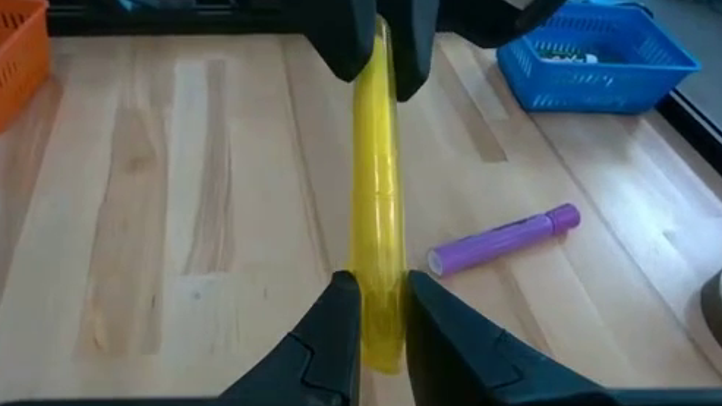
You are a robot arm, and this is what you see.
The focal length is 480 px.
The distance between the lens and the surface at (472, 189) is 36.6 cm.
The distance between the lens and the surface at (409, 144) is 39.3 cm.
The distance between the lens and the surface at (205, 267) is 29.0 cm.
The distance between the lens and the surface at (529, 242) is 32.7 cm.
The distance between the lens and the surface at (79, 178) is 32.4 cm.
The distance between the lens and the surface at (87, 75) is 40.3 cm.
